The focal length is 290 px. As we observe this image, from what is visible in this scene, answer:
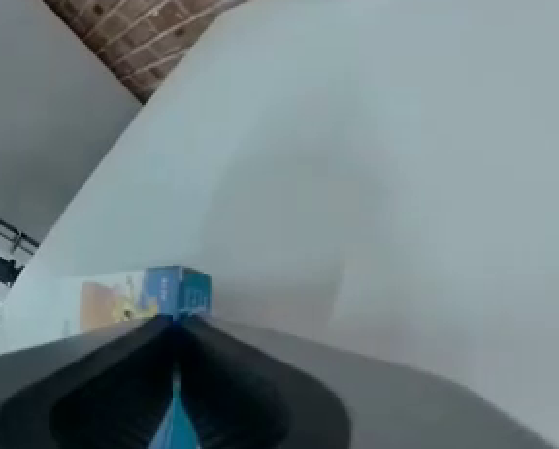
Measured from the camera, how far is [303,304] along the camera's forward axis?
0.518 feet

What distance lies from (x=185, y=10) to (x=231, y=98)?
0.372 m

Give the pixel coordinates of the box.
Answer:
(144, 298)

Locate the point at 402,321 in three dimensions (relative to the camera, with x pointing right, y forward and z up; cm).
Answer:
(5.6, 13.6, -4.3)

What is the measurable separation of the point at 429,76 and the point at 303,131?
9.4 centimetres

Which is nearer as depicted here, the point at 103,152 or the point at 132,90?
the point at 103,152

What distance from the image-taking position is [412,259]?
14.6 cm

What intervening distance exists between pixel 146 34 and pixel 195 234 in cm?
61.8

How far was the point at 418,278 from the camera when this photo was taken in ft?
0.463

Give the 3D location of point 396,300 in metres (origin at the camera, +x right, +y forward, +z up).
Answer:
(0.055, 0.141, -0.035)

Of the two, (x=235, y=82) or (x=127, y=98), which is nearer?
(x=235, y=82)

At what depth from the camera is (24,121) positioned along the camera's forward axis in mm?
461

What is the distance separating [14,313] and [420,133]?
1.424 feet

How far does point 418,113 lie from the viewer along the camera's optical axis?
0.580 feet

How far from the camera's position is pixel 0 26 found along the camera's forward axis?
0.350 m

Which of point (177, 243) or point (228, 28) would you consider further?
point (228, 28)

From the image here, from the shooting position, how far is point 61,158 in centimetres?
55.9

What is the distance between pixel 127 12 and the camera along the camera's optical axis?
1.631ft
